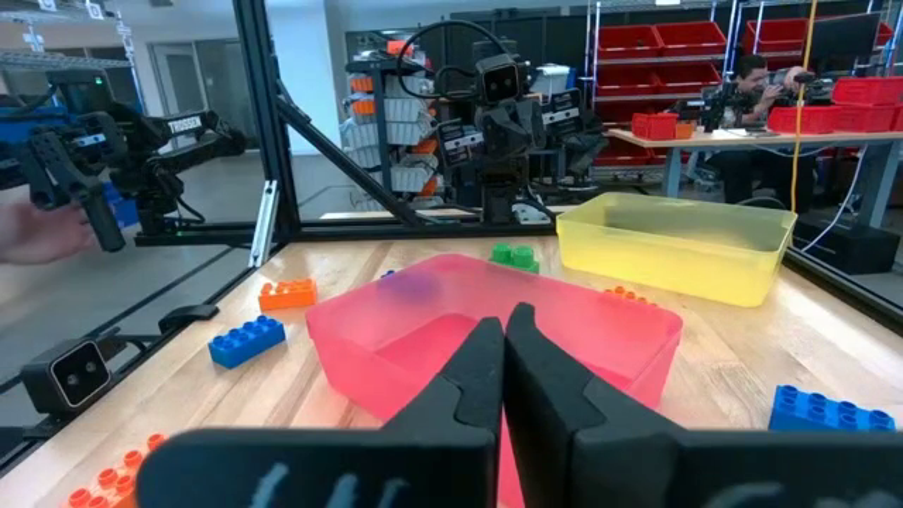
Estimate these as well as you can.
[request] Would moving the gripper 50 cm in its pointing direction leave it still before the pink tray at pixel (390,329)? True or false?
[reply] False.
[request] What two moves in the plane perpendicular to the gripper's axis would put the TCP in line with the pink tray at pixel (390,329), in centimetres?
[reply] Left: 7.5 cm and down: 17.1 cm.
